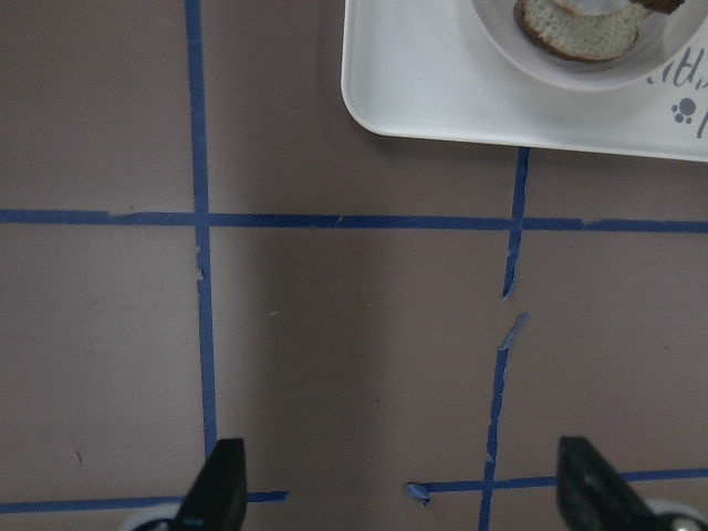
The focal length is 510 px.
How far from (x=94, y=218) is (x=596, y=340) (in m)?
0.407

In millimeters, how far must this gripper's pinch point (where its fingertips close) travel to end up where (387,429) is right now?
284

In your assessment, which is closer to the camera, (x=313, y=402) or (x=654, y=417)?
(x=313, y=402)

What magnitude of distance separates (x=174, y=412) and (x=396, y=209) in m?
0.237

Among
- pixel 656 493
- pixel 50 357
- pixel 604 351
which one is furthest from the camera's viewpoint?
pixel 656 493

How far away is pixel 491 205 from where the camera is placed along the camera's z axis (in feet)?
1.302

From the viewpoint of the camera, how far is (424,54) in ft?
1.193

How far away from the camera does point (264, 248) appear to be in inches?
15.16

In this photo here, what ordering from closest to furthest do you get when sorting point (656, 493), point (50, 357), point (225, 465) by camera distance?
point (225, 465) → point (50, 357) → point (656, 493)

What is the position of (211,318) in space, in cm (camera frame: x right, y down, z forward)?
(-11.1, 3.9, 39.3)

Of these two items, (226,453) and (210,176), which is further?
(210,176)

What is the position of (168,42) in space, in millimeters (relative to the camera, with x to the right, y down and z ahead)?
(-126, -151, 343)

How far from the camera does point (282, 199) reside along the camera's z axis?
378 millimetres

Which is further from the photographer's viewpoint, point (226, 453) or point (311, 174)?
point (311, 174)

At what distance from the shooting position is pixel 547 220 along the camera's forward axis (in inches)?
15.93

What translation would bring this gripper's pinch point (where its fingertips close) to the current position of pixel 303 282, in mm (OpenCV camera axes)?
(-53, -46, 235)

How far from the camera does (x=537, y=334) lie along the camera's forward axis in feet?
1.395

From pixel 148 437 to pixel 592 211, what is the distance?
0.397m

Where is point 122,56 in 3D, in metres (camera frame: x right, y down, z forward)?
(-0.157, -0.141, 0.342)

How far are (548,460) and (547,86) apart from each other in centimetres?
31.9

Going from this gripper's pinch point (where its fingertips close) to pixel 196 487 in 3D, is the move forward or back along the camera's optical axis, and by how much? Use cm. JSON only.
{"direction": "back", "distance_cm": 4.1}

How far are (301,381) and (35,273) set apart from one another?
0.692 feet

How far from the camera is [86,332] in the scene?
384 mm

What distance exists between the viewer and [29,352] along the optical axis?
15.05 inches

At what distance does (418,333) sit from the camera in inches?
16.29

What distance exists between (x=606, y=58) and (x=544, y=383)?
10.23 inches

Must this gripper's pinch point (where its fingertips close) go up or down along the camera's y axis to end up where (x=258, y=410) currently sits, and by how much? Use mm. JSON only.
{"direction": "down", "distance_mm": 59}
